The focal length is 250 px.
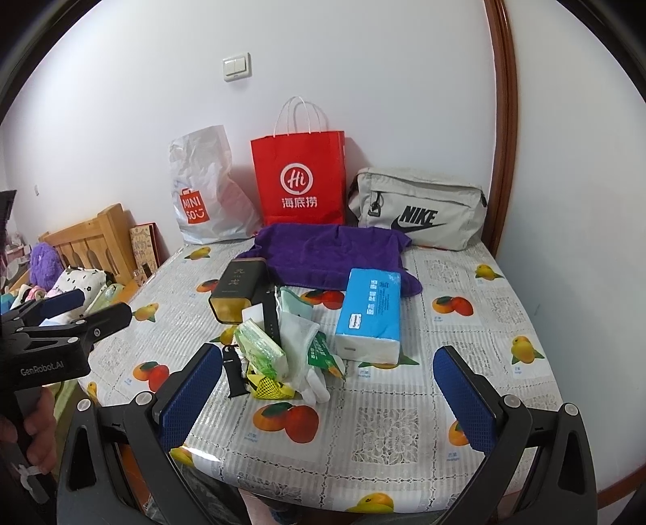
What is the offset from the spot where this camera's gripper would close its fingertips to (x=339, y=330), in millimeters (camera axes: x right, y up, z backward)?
(14, -37, -195)

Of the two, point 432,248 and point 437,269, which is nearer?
point 437,269

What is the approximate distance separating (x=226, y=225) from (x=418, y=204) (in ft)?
1.640

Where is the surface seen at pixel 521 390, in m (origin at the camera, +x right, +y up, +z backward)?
(0.285, -0.170, -0.253)

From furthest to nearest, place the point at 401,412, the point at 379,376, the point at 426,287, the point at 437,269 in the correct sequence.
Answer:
the point at 437,269 → the point at 426,287 → the point at 379,376 → the point at 401,412

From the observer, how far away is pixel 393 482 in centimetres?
19.5

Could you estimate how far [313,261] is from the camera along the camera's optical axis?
1.828ft

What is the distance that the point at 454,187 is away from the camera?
545 millimetres

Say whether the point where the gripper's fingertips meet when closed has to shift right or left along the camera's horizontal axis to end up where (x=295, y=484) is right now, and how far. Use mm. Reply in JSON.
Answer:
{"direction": "left", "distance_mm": 38}

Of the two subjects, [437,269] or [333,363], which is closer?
[333,363]

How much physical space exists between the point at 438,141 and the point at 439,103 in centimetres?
11.8

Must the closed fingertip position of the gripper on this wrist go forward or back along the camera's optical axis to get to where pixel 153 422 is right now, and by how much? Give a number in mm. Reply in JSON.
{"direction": "back", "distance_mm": 73}

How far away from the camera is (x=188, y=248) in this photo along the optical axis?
2.176 feet

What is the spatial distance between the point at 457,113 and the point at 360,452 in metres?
0.820

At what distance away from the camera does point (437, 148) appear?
617 millimetres

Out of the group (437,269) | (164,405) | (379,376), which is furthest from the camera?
(437,269)

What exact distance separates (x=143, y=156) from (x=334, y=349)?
97.0cm

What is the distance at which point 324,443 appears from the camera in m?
0.243

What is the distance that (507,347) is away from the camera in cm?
32.5

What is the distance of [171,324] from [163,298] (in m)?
0.105

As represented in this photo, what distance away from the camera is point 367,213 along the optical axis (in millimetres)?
612

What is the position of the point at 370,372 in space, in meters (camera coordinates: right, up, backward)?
(0.058, -0.136, -0.324)

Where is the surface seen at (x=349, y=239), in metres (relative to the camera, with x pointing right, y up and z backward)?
(0.050, 0.086, -0.600)

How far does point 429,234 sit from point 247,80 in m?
0.684

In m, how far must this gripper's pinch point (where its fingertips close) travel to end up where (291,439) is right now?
0.204

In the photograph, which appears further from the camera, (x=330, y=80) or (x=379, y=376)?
(x=330, y=80)

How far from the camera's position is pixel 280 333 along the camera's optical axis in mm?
344
